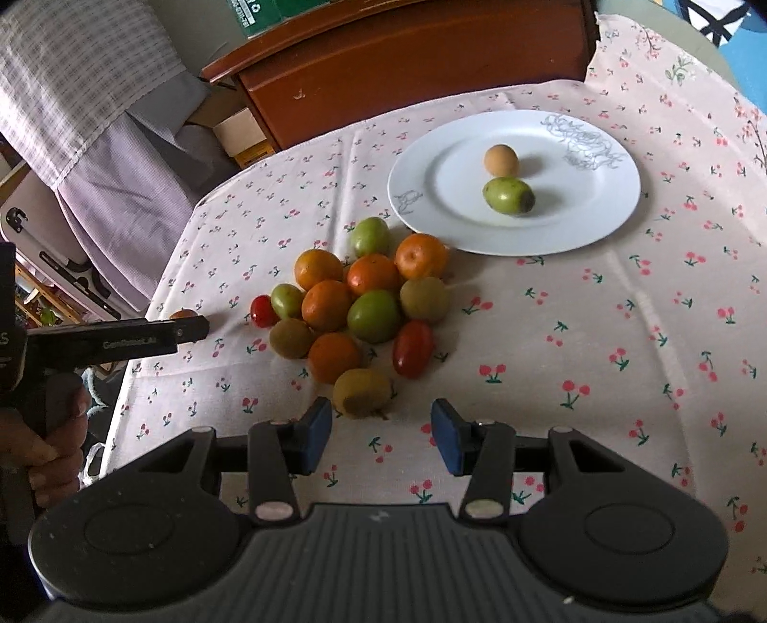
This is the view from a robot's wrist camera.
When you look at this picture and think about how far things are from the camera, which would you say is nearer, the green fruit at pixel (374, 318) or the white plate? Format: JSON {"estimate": "green fruit"}
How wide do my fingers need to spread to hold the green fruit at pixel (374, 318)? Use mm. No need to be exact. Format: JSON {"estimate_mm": 31}
